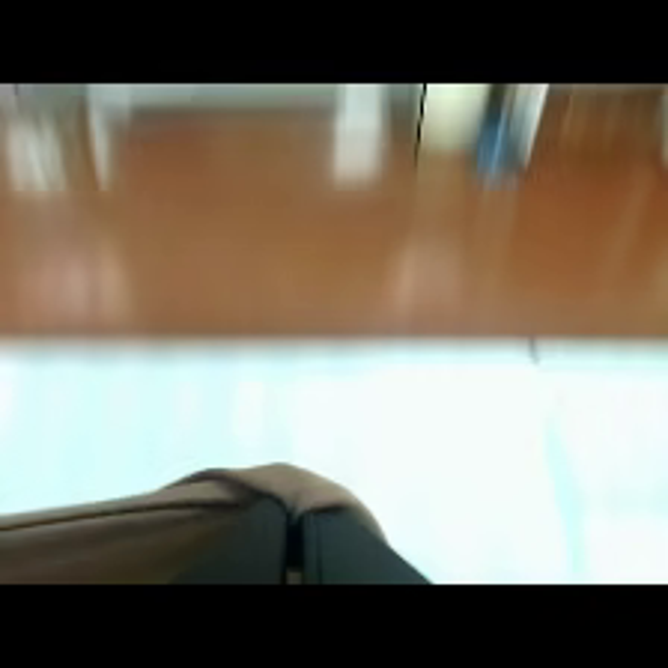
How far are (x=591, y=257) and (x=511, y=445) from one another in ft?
0.973

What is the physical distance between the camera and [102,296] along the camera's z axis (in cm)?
88.8

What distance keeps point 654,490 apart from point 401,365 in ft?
1.020

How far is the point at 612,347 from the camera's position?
86.4 centimetres

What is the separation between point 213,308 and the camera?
0.873m

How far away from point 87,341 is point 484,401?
0.502 m

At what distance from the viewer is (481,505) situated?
74.2 cm

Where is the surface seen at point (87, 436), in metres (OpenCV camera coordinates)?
(-0.234, 0.076, 0.792)

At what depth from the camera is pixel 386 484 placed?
763mm

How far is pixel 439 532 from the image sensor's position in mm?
726

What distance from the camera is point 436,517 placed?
2.417 feet

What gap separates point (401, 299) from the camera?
2.848 feet

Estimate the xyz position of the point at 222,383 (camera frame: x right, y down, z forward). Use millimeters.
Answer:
(-84, 15, 844)

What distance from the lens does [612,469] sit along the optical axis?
76.3 cm

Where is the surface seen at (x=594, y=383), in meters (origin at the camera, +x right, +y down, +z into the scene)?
(0.370, 0.015, 0.832)

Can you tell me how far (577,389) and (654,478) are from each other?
13.3 cm

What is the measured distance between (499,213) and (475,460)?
372mm

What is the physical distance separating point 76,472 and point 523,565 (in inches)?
19.24
